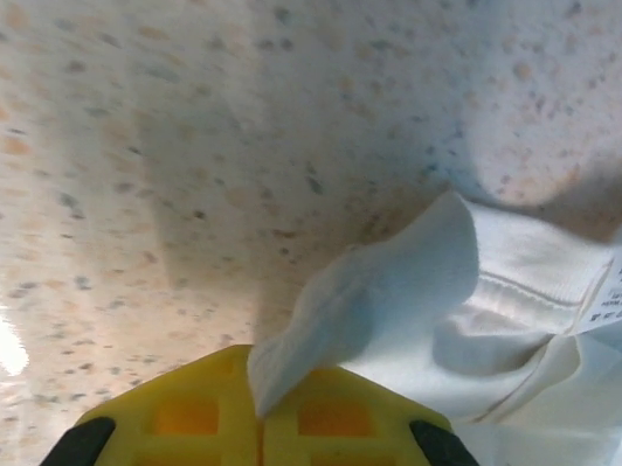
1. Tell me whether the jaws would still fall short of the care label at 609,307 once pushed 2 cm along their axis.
Yes
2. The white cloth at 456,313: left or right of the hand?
Right
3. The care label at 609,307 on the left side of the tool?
No
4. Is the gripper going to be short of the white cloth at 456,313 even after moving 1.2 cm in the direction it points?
Yes
